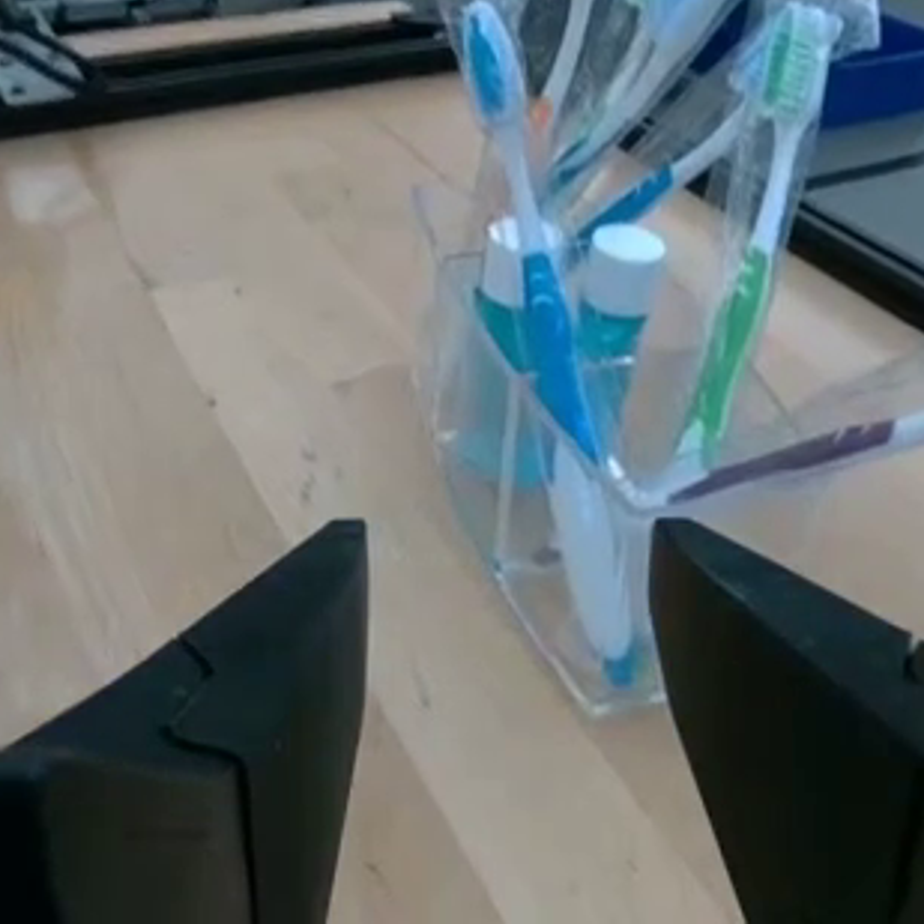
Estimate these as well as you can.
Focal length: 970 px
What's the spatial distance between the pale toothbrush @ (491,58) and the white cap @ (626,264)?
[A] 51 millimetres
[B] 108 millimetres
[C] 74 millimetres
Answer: C
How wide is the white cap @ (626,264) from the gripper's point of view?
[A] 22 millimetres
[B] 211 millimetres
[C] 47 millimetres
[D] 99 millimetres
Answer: A
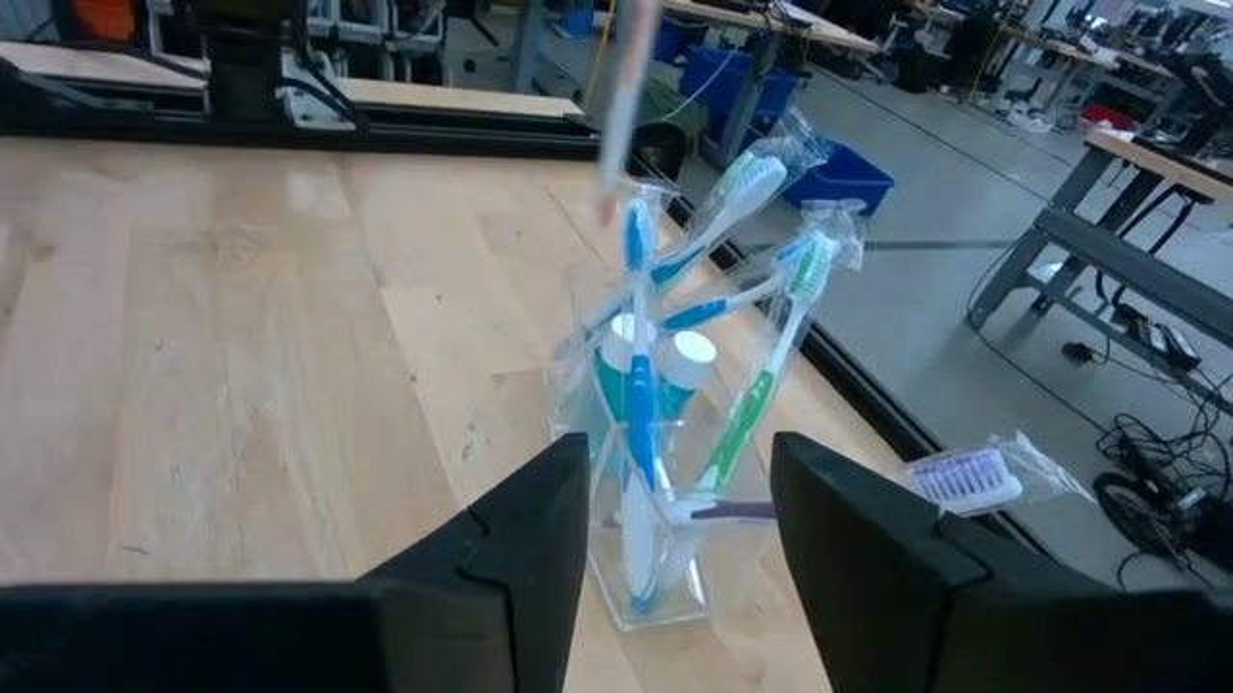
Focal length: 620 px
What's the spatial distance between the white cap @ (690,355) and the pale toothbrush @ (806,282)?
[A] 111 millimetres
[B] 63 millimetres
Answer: B
